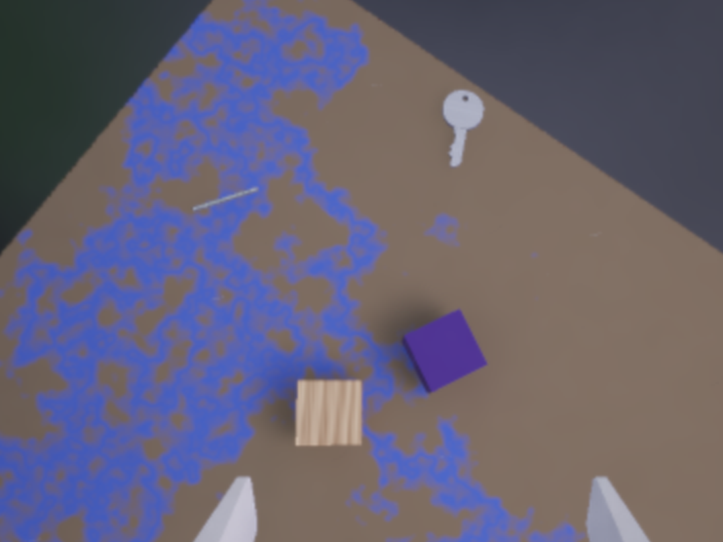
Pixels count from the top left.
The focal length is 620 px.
[INFO] depth of pixel (179, 522): 35.3 cm
[INFO] further back: the key at pixel (461, 120) or the cube at pixel (444, 352): the key
[INFO] Euclidean distance the block at pixel (329, 413) to the key at pixel (461, 120): 19.9 cm
[INFO] distance the cube at pixel (444, 352) to pixel (183, 64): 24.2 cm
[INFO] pixel (565, 538) camera distance: 34.6 cm
[INFO] pixel (475, 220) depth from viewpoint: 38.6 cm
[INFO] pixel (635, 444) vs pixel (183, 64) farther: pixel (183, 64)
[INFO] the block at pixel (329, 413) distance from viewpoint: 33.0 cm
